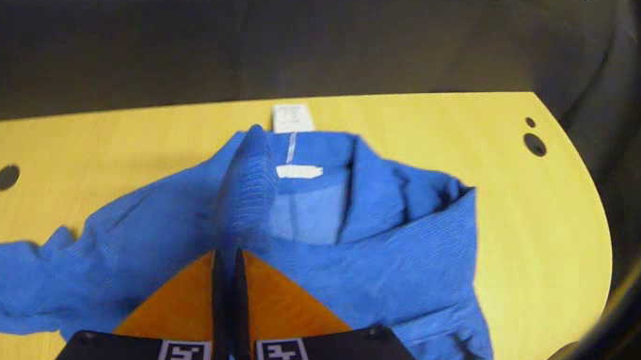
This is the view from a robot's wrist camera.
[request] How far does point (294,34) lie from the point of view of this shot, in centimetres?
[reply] It's 30.6 centimetres away.
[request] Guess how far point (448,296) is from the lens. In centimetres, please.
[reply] The camera is 26.1 centimetres from point (448,296).
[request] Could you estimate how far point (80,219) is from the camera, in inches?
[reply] Maybe 10.0 inches.
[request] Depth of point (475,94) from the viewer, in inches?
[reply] It's 18.7 inches away.
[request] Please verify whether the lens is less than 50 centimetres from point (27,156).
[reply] Yes
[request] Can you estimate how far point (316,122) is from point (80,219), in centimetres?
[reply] ~32.4 centimetres
